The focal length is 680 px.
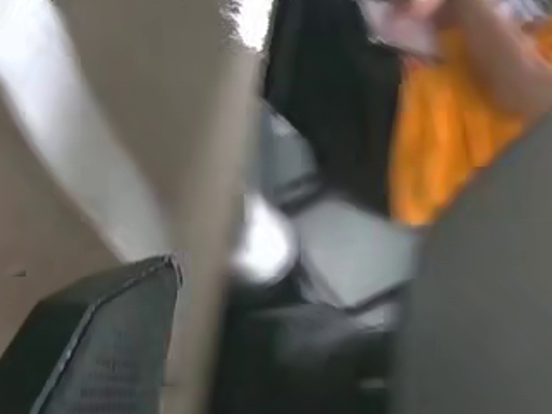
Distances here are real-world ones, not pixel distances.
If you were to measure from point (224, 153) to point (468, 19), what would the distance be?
2.553ft

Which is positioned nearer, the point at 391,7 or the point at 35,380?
the point at 35,380

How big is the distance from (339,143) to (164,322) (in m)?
0.835

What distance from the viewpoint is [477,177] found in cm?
24.4

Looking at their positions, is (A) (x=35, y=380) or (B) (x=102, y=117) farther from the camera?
(B) (x=102, y=117)

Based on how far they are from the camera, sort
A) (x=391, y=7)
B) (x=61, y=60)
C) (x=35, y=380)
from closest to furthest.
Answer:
1. (x=35, y=380)
2. (x=61, y=60)
3. (x=391, y=7)

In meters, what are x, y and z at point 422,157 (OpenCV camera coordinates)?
(0.201, -0.069, 0.914)

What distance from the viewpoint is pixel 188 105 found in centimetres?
21.9

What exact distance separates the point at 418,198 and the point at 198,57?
2.380 feet

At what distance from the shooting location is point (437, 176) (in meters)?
0.913

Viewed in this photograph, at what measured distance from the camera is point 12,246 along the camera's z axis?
157mm

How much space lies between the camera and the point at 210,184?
0.692 feet

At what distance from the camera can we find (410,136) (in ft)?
3.011

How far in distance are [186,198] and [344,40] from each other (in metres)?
0.754

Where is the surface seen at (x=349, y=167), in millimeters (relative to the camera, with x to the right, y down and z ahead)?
(103, -54, 927)

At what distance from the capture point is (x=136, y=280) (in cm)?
9.1

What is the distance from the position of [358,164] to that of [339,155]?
0.092ft

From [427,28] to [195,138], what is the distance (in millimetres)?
796

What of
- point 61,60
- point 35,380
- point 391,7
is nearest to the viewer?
point 35,380

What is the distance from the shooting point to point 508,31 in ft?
2.907

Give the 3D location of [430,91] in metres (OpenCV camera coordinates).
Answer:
(0.213, -0.158, 0.920)

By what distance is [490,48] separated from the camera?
0.890 meters
